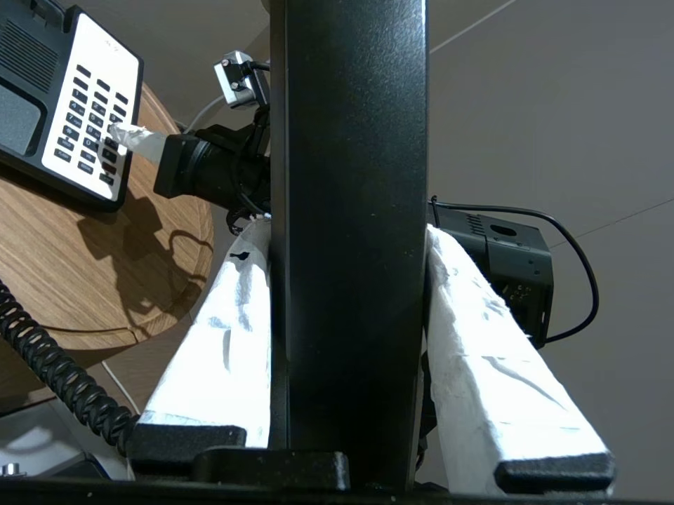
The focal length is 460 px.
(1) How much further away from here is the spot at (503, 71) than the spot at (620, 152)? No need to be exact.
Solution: 6 inches
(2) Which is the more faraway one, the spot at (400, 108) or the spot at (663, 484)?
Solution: The spot at (663, 484)
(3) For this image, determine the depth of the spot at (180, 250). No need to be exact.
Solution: 20 inches
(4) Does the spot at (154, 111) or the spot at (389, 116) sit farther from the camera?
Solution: The spot at (154, 111)
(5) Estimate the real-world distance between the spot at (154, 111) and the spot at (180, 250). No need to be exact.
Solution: 8 inches
